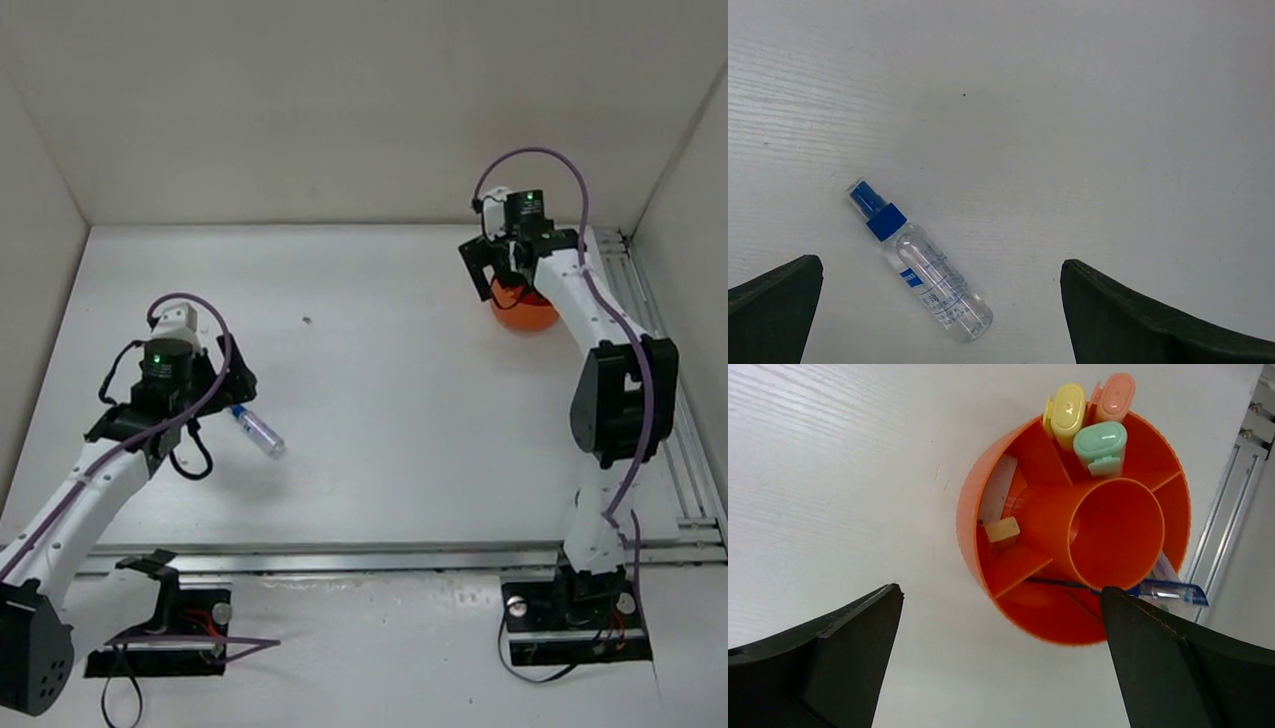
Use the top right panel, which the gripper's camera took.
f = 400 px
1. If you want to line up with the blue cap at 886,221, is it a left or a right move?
Hmm, left.
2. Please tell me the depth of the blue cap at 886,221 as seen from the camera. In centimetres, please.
25.2 centimeters.
